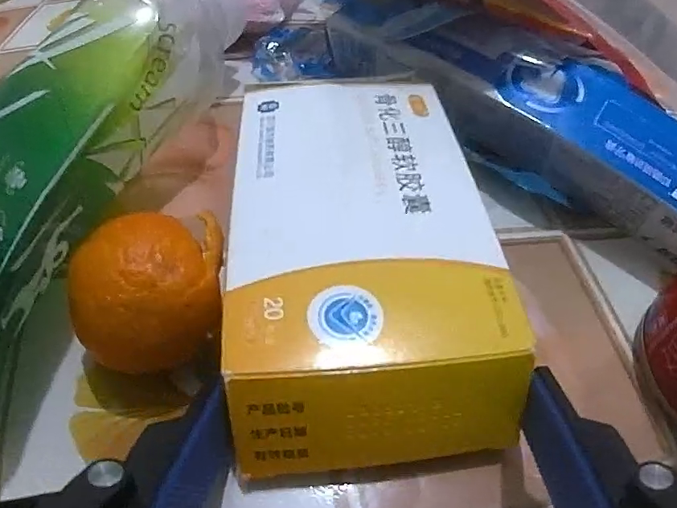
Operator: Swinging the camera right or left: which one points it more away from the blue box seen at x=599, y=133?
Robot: left
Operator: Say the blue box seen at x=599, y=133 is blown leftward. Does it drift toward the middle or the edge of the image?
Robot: the middle
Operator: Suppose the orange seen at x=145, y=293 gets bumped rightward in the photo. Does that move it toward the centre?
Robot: yes
